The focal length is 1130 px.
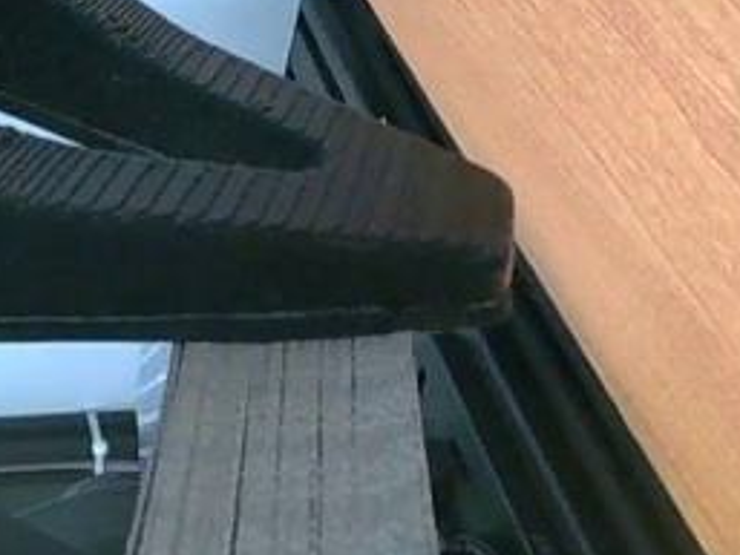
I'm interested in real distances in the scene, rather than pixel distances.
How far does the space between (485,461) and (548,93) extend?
0.102 m

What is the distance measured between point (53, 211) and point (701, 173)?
0.195 metres

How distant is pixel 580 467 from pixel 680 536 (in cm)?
4.0

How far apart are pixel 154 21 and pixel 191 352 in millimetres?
38

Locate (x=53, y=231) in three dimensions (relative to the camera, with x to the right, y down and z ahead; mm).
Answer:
(-20, -3, 71)

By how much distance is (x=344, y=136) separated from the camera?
91 millimetres

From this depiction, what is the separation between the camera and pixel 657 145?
0.256m

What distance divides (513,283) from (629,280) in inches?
2.28

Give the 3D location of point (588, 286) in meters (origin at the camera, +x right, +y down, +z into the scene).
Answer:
(0.053, 0.002, 0.284)

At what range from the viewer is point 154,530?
0.215 feet

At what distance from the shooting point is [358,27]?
1.526 ft

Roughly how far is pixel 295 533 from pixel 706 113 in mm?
195

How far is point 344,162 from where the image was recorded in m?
0.088

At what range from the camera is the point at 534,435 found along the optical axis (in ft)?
1.002

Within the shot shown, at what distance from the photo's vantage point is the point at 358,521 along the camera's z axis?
68 millimetres

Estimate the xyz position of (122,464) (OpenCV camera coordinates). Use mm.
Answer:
(-142, 107, 637)

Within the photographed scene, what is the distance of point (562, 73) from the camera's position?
293mm

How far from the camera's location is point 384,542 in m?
0.067
